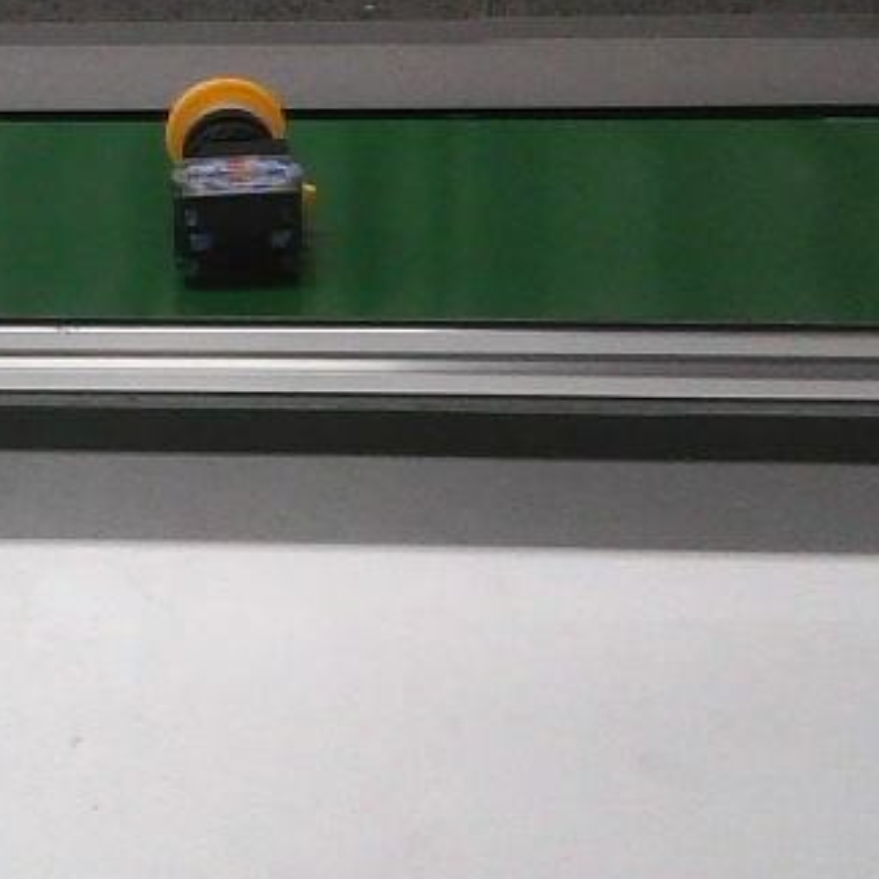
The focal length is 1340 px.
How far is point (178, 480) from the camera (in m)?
0.406
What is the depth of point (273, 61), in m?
0.690
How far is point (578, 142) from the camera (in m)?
0.461
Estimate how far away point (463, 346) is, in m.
0.361
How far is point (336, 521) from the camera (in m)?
0.387
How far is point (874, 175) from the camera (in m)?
0.436
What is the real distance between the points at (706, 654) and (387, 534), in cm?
9.1
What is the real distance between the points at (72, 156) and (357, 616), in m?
0.195
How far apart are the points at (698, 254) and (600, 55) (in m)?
0.312
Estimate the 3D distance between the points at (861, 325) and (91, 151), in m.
0.254
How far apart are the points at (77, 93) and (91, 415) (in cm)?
29.3
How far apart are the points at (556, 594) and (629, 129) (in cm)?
18.2
